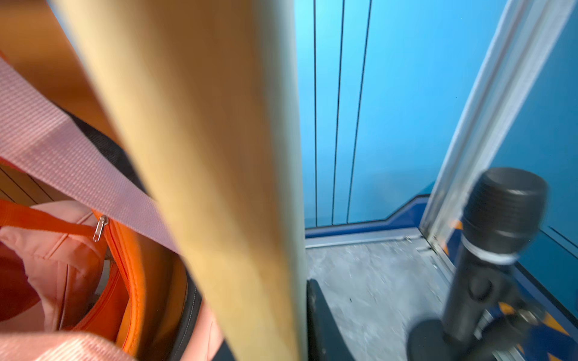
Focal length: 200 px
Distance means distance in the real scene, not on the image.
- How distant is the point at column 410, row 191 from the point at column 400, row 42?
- 11.1 inches
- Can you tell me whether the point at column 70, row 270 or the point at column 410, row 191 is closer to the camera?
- The point at column 70, row 270
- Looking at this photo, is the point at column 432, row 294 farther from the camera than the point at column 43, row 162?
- Yes
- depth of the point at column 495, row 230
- 6.4 inches
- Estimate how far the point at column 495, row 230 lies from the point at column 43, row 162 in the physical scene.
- 11.3 inches
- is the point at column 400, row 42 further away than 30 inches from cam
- No
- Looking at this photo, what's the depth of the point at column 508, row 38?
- 10.6 inches
